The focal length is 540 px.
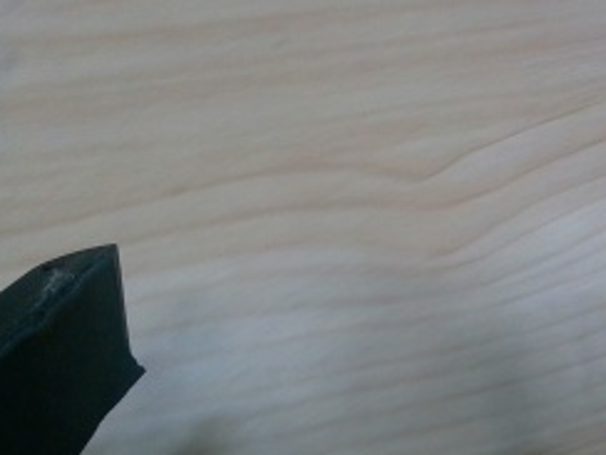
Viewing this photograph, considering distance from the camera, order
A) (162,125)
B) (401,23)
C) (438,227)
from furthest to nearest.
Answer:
(401,23)
(162,125)
(438,227)

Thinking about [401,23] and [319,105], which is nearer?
[319,105]

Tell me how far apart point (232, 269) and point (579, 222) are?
9.1 cm

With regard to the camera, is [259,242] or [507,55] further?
[507,55]

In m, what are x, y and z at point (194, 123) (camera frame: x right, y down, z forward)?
(-0.033, -0.032, 0.168)

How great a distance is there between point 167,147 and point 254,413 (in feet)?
0.278

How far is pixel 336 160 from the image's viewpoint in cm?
15.6

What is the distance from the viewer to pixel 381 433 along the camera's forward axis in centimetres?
11.0

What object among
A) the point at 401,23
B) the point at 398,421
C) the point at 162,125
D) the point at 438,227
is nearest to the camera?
the point at 398,421

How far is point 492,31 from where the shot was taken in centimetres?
18.7

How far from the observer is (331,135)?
16.2 centimetres

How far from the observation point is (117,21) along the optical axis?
0.201m

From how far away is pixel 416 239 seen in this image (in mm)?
138

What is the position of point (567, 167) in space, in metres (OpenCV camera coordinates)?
(0.074, -0.017, 0.149)

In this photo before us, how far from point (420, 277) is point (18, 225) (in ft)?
0.353

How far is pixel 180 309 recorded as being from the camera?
131 mm

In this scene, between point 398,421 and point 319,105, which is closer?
point 398,421

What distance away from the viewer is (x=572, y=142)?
0.154 meters

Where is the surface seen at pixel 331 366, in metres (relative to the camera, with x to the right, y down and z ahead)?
(0.006, 0.031, 0.120)

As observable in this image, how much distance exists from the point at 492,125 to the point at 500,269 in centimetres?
5.1

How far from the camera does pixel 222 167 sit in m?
0.157

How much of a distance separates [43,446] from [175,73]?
0.450 ft
